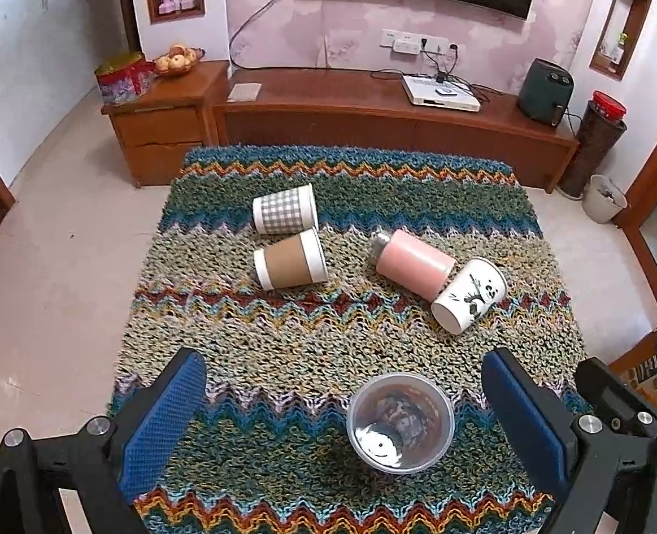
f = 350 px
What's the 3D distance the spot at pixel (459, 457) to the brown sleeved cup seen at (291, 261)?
0.308 metres
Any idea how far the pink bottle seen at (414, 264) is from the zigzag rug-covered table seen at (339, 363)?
0.151 metres
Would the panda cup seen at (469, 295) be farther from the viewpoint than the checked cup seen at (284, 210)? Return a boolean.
false
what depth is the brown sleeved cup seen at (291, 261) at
0.416 metres
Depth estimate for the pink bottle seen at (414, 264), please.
0.421 metres
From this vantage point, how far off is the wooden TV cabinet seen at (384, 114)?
1.316 metres
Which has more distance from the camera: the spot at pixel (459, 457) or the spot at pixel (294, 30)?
the spot at pixel (294, 30)
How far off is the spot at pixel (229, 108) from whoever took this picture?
1.303 metres
